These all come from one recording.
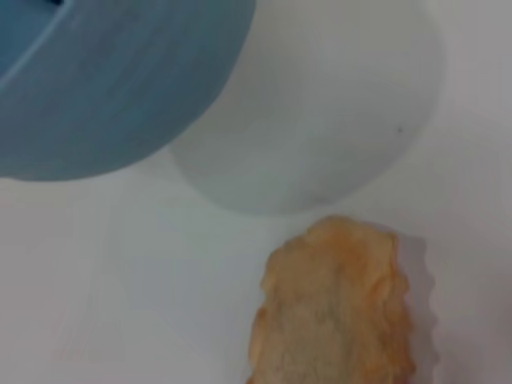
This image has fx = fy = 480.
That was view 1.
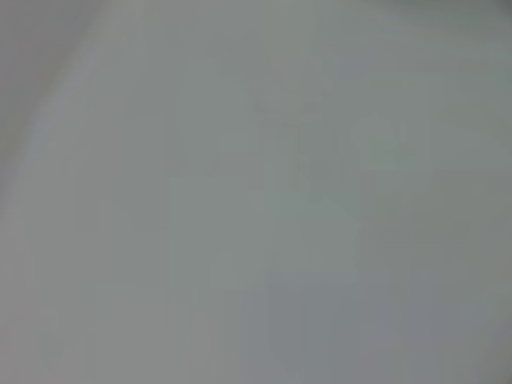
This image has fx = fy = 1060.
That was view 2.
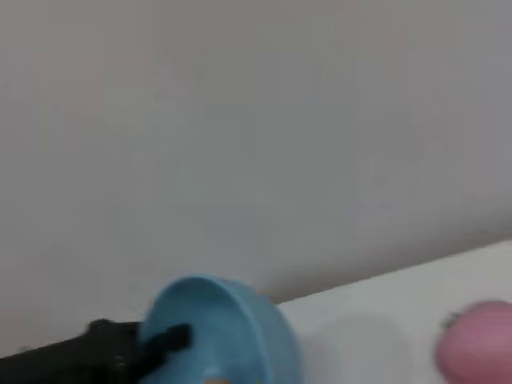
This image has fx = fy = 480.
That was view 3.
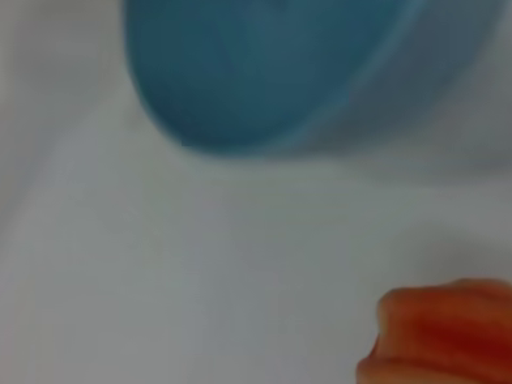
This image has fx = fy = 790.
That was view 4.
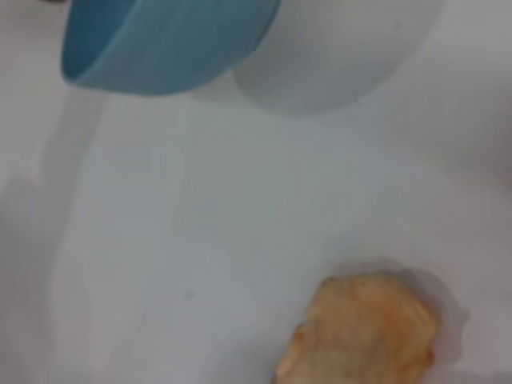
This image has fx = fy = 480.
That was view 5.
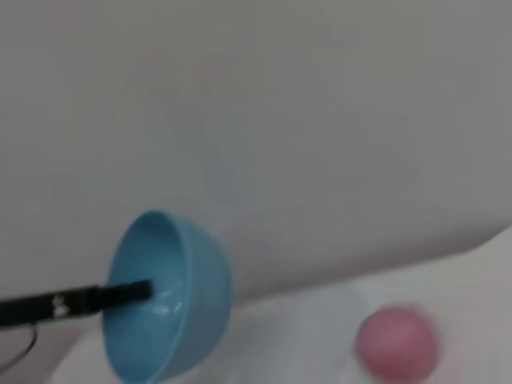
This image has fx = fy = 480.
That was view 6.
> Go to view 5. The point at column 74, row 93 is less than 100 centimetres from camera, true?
yes
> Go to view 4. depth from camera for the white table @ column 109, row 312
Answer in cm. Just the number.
34
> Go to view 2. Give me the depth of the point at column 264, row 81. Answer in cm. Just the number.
33
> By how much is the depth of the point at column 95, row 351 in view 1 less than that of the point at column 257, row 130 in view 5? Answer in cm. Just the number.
7
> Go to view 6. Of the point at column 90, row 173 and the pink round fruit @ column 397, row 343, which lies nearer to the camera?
pink round fruit @ column 397, row 343
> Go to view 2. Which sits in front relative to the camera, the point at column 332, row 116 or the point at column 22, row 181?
point at column 332, row 116
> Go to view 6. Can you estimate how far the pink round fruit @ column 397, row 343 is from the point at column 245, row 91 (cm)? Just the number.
25
